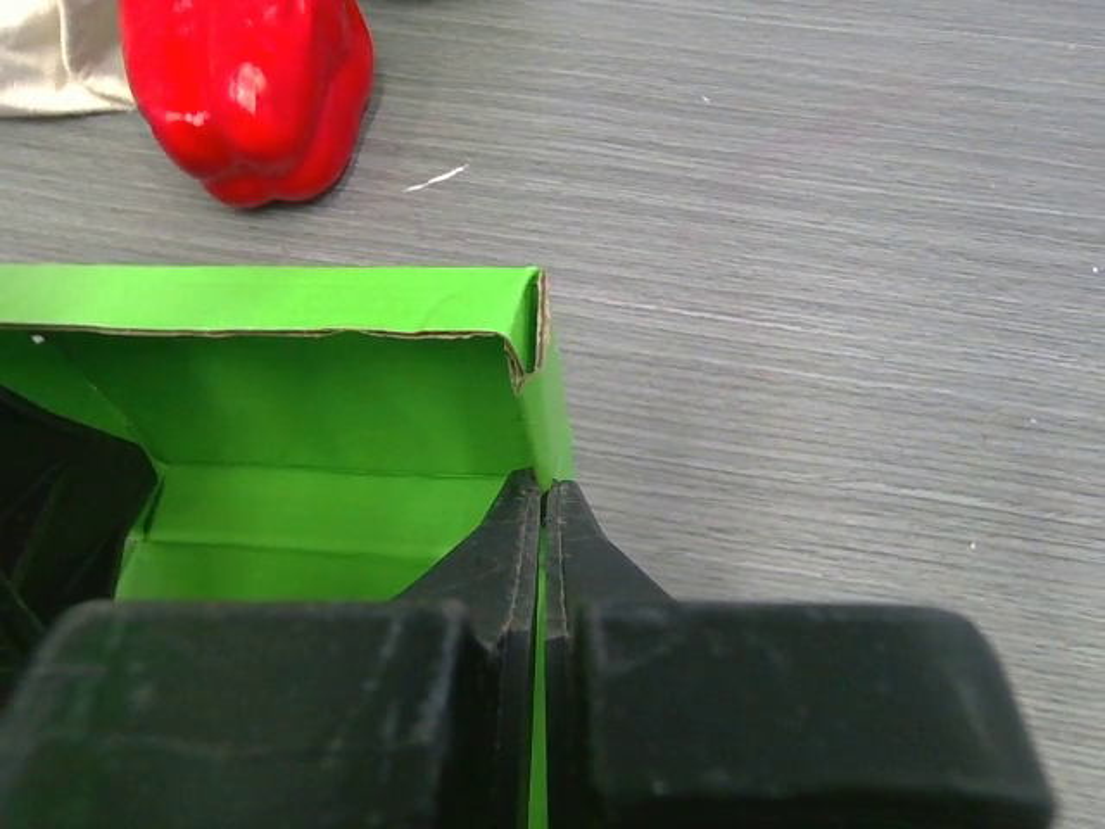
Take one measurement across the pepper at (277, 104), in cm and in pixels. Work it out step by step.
True span ≈ 7.4 cm
Opposite edges: (137, 104), (365, 104)
Span in the image = 365 - 137 = 228 px
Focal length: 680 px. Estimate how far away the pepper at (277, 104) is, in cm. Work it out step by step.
Depth = focal length * true span / span in the image = 680 * 7.4 / 228 = 22.1 cm
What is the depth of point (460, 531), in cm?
18.1
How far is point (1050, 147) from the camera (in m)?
0.258
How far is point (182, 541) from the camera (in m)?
0.186
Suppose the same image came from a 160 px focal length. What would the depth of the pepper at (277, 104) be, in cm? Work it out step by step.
Depth = focal length * true span / span in the image = 160 * 7.4 / 228 = 5.2 cm
